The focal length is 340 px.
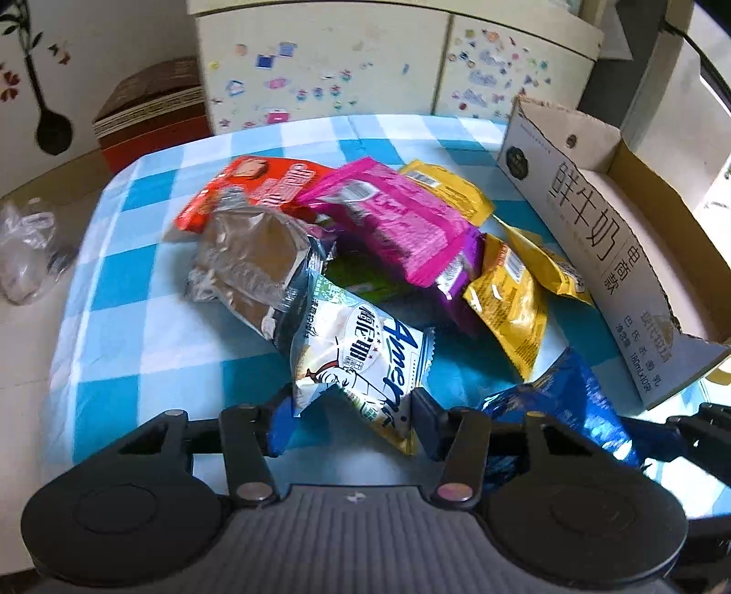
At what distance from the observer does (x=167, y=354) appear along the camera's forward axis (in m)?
0.183

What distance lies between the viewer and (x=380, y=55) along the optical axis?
0.954 ft

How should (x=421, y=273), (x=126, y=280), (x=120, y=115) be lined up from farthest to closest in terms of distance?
(x=120, y=115) → (x=126, y=280) → (x=421, y=273)

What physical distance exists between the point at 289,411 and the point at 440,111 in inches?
15.81

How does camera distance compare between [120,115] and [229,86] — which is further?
[120,115]

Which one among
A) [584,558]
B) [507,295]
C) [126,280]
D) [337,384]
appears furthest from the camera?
[126,280]

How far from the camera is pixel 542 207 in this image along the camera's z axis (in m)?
0.262

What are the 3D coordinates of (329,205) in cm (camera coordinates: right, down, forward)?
(-1.4, -5.5, 16.8)

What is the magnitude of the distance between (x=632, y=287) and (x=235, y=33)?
1.315ft

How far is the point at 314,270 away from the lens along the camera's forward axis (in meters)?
0.159

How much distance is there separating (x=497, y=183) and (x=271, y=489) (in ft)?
1.065

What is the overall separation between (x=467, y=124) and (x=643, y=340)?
12.95 inches

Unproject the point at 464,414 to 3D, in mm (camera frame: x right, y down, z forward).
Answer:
(34, 31, 99)

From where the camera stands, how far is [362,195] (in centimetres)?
17.6

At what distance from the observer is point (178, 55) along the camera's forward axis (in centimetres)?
52.0

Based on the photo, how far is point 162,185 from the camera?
27.2 cm

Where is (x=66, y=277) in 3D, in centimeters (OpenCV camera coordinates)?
(-63.7, -8.0, 54.4)

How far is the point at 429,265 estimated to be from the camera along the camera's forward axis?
0.532ft

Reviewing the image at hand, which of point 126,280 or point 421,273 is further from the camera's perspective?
point 126,280

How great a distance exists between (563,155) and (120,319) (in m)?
0.355

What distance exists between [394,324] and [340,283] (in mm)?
52

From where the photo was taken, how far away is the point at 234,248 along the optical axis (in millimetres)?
173

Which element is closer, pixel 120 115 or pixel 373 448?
pixel 373 448
